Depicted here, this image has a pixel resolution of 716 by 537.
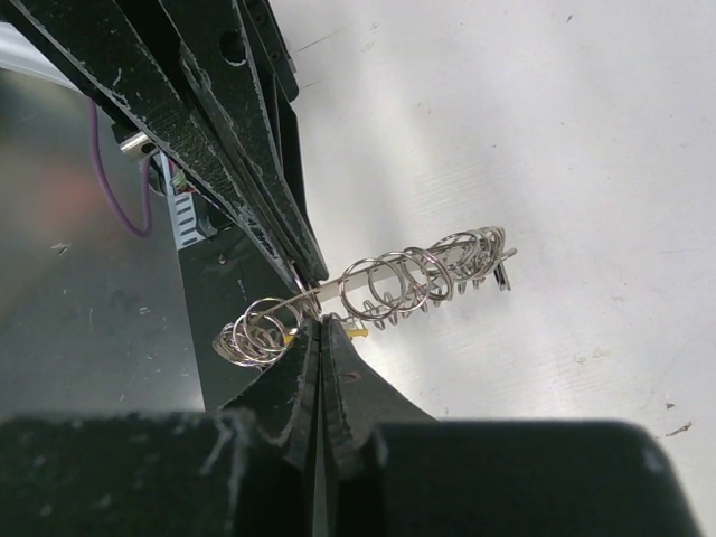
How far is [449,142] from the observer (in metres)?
0.408

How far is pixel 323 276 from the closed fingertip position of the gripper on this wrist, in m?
0.036

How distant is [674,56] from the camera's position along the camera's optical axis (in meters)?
0.371

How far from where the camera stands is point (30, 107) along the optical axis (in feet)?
1.837

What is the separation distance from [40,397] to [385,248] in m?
0.402

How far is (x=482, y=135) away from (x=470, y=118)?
0.063 ft

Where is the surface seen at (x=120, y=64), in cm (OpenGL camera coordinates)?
(-6.7, 5.8, -13.2)

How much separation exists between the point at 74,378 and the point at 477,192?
437mm

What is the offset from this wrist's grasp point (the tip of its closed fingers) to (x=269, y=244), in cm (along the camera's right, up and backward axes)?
(-1.9, 2.7, -1.5)

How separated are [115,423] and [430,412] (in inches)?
14.52

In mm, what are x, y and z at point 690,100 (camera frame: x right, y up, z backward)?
(239, 121, -364)

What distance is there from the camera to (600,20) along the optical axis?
1.278 feet

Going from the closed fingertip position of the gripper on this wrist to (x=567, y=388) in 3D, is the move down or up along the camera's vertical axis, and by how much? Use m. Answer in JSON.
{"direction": "down", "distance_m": 0.068}

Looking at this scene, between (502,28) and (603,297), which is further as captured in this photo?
(502,28)

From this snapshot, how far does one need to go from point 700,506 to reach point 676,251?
168mm

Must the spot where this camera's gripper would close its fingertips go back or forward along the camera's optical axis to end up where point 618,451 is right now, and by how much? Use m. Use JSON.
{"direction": "back", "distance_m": 0.116}

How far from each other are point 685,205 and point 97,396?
21.10 inches

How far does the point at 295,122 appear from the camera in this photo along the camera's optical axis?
0.204 meters

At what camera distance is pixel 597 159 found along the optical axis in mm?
374

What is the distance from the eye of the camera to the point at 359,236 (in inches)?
16.41

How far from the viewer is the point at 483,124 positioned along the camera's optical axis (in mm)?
402

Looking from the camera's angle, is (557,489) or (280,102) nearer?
(557,489)

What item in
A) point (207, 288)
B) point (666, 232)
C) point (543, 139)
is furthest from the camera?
point (207, 288)

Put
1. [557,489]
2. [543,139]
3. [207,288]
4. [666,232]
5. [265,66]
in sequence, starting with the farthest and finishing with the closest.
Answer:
[207,288], [543,139], [666,232], [265,66], [557,489]

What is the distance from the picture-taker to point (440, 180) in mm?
405

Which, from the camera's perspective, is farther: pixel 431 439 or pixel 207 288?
pixel 207 288

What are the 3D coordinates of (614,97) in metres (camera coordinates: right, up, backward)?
(0.193, 0.129, -0.378)
